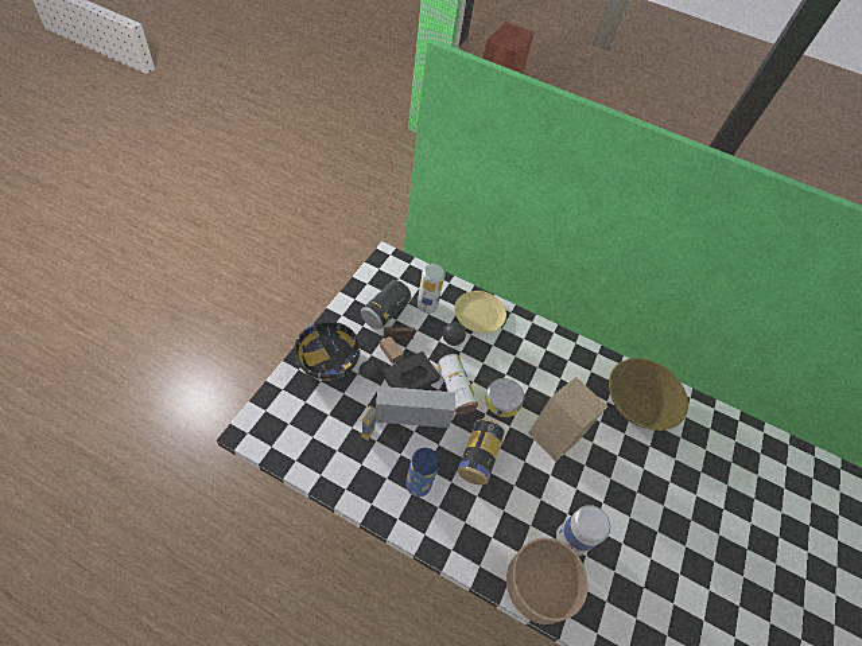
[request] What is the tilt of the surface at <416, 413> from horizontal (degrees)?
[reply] 89
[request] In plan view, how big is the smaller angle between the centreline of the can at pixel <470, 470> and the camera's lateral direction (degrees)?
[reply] 69
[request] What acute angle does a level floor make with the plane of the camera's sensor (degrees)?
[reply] 36
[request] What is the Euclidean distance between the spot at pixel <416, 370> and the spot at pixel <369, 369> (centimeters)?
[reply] 11
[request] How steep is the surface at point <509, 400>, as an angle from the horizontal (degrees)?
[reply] 0
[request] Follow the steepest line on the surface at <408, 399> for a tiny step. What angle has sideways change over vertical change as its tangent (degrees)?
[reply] 88
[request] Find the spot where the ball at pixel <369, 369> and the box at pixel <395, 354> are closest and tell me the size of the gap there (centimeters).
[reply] 4
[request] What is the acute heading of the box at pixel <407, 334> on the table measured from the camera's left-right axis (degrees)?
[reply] 3
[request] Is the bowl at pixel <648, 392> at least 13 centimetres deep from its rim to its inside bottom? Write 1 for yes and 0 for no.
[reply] 0
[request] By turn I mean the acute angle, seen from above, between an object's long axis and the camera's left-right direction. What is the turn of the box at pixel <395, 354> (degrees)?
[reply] 55
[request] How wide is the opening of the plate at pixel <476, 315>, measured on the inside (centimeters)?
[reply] 13
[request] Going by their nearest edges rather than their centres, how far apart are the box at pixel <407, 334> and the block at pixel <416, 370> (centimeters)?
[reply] 5
